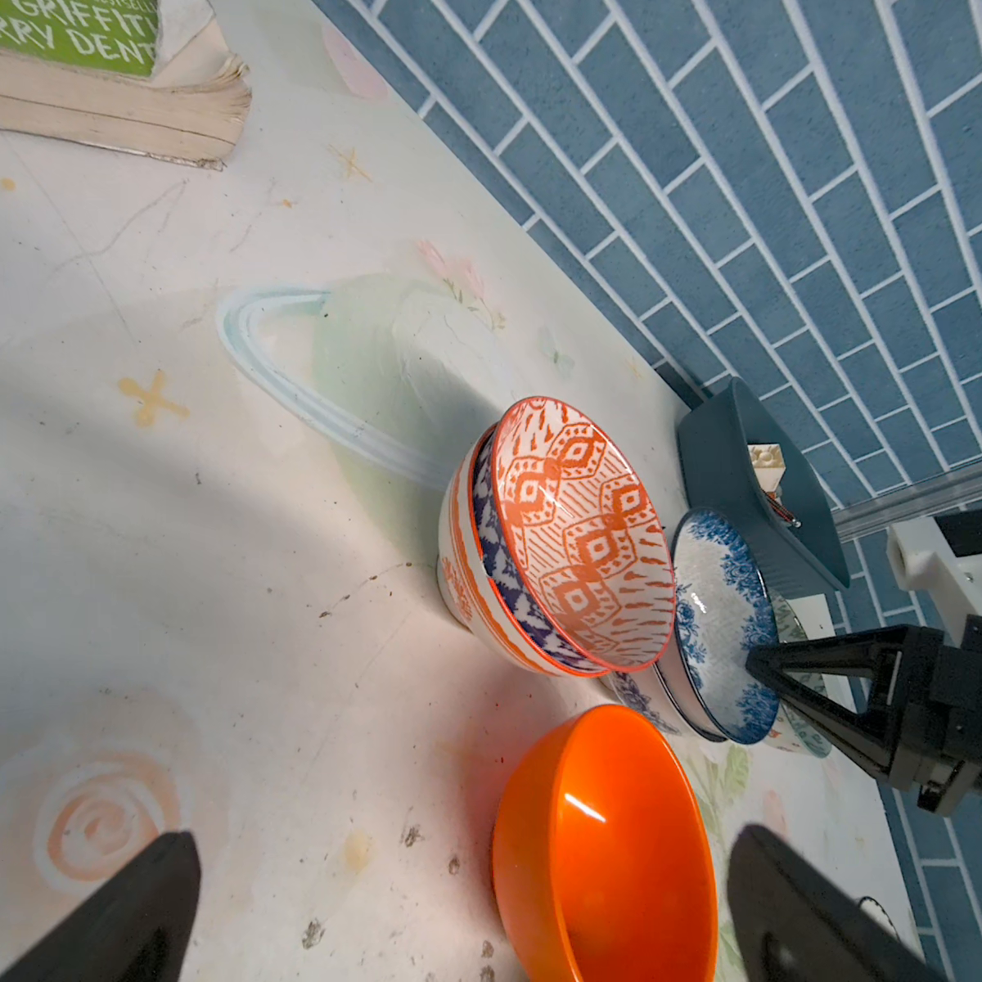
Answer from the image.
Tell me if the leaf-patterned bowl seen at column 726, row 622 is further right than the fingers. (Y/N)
Y
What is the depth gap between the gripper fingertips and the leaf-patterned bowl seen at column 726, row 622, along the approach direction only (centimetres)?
About 20.6 cm, forward only.
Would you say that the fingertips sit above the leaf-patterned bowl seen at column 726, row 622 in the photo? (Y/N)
N.
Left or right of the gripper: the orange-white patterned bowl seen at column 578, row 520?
Right, as far as I can tell.
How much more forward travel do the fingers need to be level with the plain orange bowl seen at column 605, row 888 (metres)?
Something like 0.094 m.
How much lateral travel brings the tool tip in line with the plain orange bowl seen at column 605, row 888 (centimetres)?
My estimate is 6.7 cm to the right.
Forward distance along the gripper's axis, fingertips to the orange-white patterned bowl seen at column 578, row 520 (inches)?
7.7 in ahead.
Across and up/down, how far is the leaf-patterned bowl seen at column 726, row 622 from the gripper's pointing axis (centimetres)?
Move the gripper 15.9 cm to the right and 10.9 cm down.
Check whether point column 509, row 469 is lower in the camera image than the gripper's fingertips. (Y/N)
N.
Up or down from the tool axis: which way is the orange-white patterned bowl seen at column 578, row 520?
It's down.
